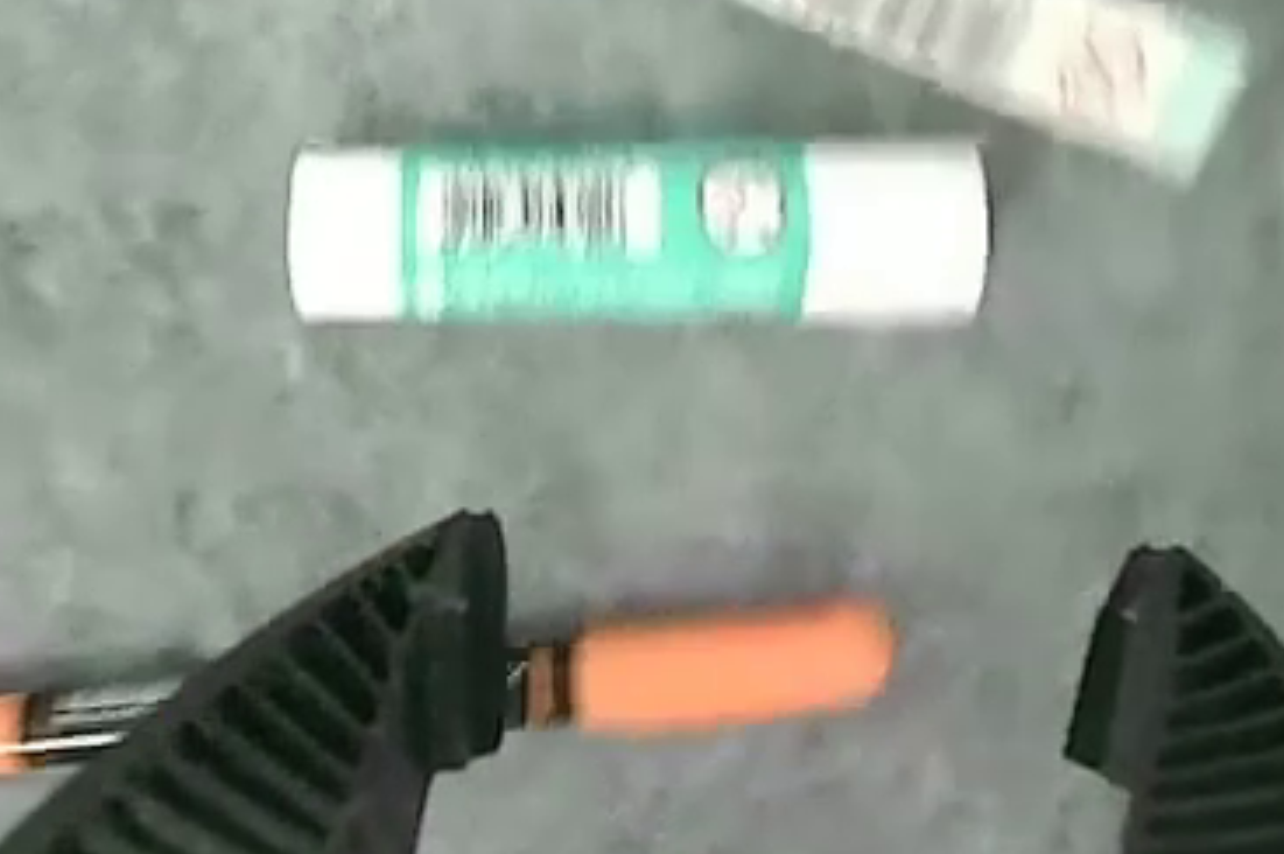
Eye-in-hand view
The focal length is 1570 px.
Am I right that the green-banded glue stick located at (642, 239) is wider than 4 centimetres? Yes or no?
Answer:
no
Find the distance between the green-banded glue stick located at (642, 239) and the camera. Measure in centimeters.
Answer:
roughly 18.3 centimetres
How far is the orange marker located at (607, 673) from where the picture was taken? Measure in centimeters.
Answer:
roughly 20.5 centimetres
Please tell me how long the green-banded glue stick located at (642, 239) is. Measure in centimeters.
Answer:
roughly 8.3 centimetres
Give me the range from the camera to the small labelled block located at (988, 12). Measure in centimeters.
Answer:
roughly 18.2 centimetres
